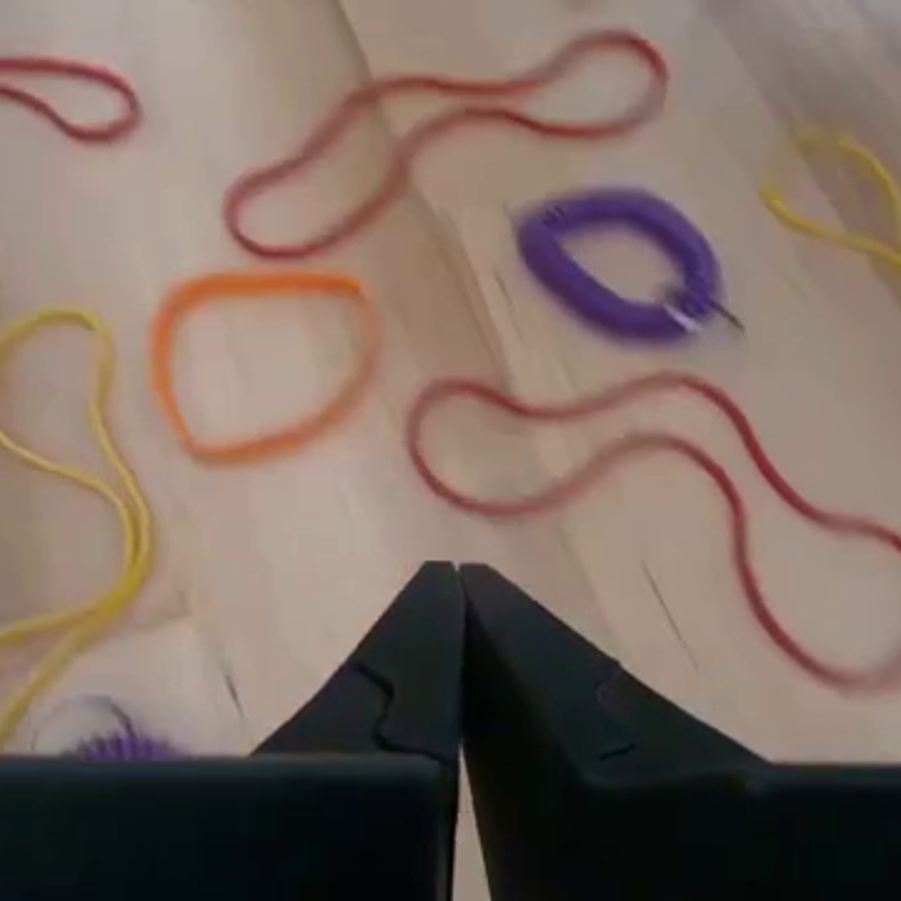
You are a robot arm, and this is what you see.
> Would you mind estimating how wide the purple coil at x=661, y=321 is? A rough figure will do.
Approximately 5 centimetres.
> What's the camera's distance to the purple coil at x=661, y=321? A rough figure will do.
That's 22 centimetres.
